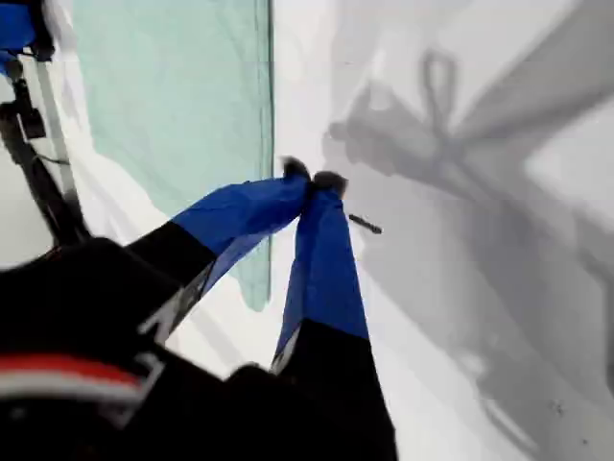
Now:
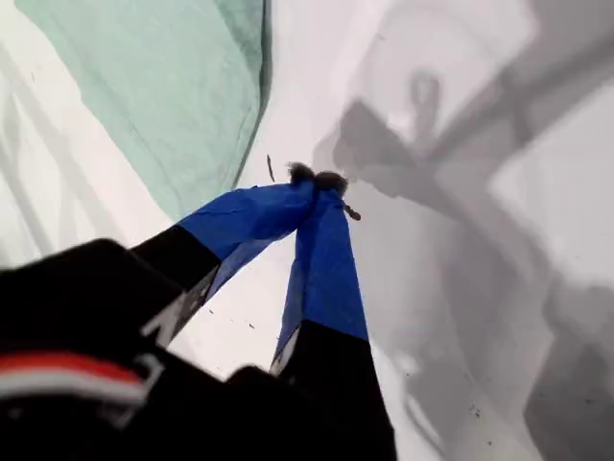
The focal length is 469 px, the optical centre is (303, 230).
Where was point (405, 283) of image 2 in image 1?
[445, 270]
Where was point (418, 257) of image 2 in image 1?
[449, 236]
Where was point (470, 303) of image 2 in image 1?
[514, 271]
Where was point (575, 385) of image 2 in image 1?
out of view
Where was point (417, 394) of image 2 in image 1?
[493, 393]
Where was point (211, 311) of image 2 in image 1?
hidden
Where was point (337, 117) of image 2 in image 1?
[342, 121]
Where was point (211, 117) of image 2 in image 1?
[246, 163]
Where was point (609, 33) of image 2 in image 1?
out of view
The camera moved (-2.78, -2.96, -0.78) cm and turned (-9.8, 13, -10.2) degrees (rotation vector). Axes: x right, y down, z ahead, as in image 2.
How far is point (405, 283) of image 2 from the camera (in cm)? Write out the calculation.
In image 1: (445, 270)
Lens distortion: small
Corrected for the turn = (445, 270) rotated by (9.8, -13, 10.2) degrees = (333, 204)
Parallax in y = 204 − 283 = -79 px
Pixels from centre = 204 − 230 = -26 px
Depth = (focal length × move down − pixels from centre × move ahead) / parallax = (469 × (-2.96) − (-26) × (-0.78)) / (-79) = (-1388.24 − 20.28) / (-79) = -1408.52 / (-79) = 17.8 cm
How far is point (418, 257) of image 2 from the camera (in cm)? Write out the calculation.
In image 1: (449, 236)
Lens distortion: small
Corrected for the turn = (449, 236) rotated by (9.8, -13, 10.2) degrees = (343, 172)
Parallax in y = 172 − 257 = -85 px
Pixels from centre = 172 − 230 = -58 px
Depth = (focal length × move down − pixels from centre × move ahead) / parallax = (469 × (-2.96) − (-58) × (-0.78)) / (-85) = (-1388.24 − 45.24) / (-85) = -1433.48 / (-85) = 16.9 cm
